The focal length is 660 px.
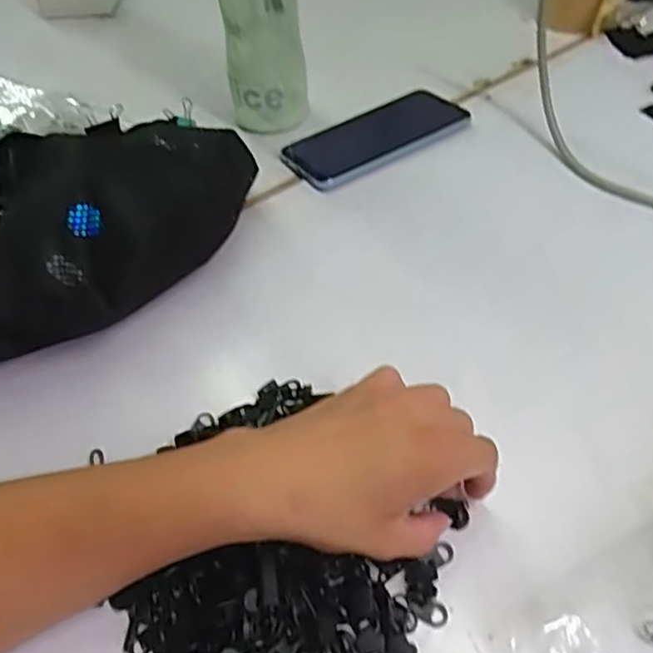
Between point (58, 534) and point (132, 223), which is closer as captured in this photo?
point (58, 534)

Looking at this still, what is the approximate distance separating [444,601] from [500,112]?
44.2 centimetres

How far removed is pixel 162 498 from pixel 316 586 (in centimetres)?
9.0

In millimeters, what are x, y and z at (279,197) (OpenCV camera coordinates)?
(-39, -106, 537)

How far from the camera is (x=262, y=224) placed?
0.509m

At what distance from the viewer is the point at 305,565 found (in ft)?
1.071

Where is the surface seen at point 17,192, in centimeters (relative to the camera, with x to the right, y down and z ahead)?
(-19.9, -8.6, 41.7)

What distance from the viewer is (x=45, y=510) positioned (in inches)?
11.69

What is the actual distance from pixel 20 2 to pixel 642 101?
2.398 feet

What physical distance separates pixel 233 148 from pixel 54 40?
516mm

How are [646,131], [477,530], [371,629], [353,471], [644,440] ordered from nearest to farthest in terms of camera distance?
[353,471] < [371,629] < [477,530] < [644,440] < [646,131]

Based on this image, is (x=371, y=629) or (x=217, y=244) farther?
(x=217, y=244)

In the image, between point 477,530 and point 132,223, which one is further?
point 132,223

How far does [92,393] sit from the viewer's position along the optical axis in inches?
17.31

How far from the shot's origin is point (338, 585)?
1.080ft

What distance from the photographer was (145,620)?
326 mm

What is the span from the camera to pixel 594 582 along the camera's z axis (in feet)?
1.097

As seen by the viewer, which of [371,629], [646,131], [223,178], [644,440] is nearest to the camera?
[371,629]

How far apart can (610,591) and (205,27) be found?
0.711 meters

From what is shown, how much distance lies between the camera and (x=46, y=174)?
411mm

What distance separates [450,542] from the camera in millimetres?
350

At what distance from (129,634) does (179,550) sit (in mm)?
62

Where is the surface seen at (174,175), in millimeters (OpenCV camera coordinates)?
(-101, -100, 432)
